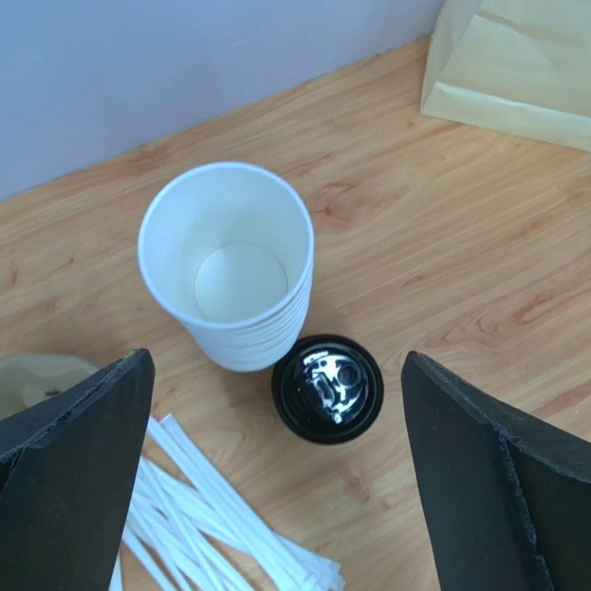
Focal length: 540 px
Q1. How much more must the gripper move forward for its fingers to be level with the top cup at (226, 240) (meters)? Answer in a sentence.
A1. Along where the gripper points, the separation between its tips and the top cup at (226, 240) is 0.17m.

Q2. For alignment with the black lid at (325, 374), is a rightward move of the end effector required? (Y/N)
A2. Y

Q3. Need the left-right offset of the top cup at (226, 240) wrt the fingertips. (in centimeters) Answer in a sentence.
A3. The lateral shift required before the jaws line up with the top cup at (226, 240) is 4cm to the left.

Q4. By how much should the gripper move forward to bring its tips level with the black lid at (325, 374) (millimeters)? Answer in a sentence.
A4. Looking down the gripper's axis, the fingertips are behind the black lid at (325, 374) by 152mm.

